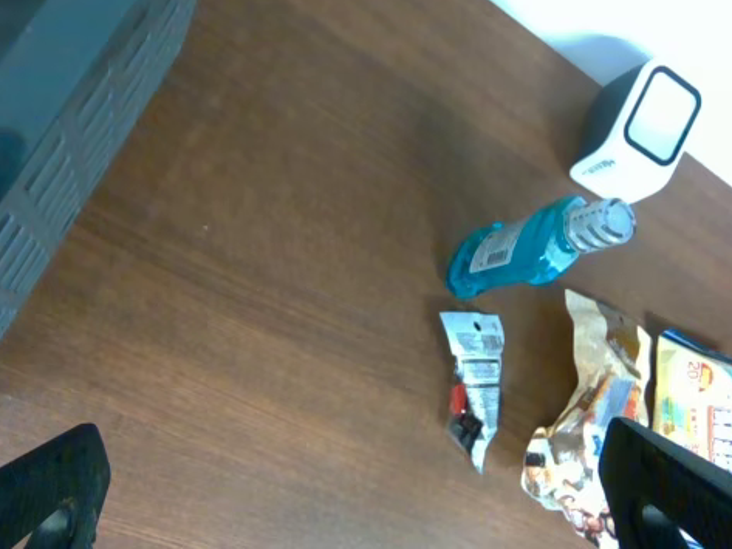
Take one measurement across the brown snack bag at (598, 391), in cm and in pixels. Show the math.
Actual size ≈ 20.6 cm
Edge pixels: (566, 519), (618, 313)
Size in pixels = √((618 − 566)² + (519 − 313)²) = 212 px
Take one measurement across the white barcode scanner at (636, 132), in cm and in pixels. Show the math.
Actual size ≈ 10.5 cm
Edge pixels: (589, 109), (681, 155)
Size in pixels = √((681 − 589)² + (155 − 109)²) = 103 px
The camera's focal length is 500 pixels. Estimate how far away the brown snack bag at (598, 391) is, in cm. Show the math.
Distance = focal length × actual size ÷ size in pixels = 500 × 20.6 ÷ 212 = 48.6 cm
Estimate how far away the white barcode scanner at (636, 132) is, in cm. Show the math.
Distance = focal length × actual size ÷ size in pixels = 500 × 10.5 ÷ 103 = 51.0 cm
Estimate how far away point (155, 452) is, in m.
0.360
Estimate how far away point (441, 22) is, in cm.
51.5
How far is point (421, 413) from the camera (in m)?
0.442
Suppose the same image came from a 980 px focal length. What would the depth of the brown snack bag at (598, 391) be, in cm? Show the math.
Distance = focal length × actual size ÷ size in pixels = 980 × 20.6 ÷ 212 = 95.2 cm
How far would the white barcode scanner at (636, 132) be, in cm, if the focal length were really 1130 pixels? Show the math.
Distance = focal length × actual size ÷ size in pixels = 1130 × 10.5 ÷ 103 = 115.2 cm
